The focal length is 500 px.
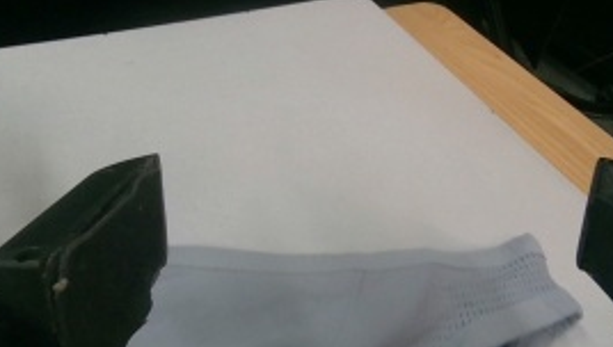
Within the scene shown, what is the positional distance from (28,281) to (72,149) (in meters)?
0.281

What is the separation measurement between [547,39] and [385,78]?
1228 millimetres

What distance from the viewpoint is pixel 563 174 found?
1.163 feet

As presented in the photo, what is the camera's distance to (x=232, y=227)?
0.931ft

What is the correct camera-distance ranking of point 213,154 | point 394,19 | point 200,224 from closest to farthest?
point 200,224
point 213,154
point 394,19

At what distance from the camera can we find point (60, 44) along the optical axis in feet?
1.285

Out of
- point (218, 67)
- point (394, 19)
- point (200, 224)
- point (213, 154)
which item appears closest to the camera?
point (200, 224)

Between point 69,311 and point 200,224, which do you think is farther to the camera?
point 200,224

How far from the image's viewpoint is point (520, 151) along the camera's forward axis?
0.348 m

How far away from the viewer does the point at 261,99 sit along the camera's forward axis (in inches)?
14.40

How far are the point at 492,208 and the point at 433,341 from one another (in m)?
0.129

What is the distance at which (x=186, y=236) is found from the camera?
10.89 inches

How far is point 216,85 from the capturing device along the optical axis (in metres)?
0.373

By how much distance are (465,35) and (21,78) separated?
0.391 m

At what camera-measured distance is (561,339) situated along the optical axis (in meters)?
0.248

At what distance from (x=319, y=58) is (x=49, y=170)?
0.717 ft

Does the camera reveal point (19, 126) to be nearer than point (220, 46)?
Yes

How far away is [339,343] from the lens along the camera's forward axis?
0.654ft

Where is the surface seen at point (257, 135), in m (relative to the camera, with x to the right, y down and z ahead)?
(-0.033, -0.026, 0.338)

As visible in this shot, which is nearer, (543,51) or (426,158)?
(426,158)

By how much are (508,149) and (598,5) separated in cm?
116.2

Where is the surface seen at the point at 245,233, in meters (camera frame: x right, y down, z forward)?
(-0.034, 0.034, 0.281)

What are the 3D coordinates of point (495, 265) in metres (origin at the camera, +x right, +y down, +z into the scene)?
(0.092, 0.045, 0.240)
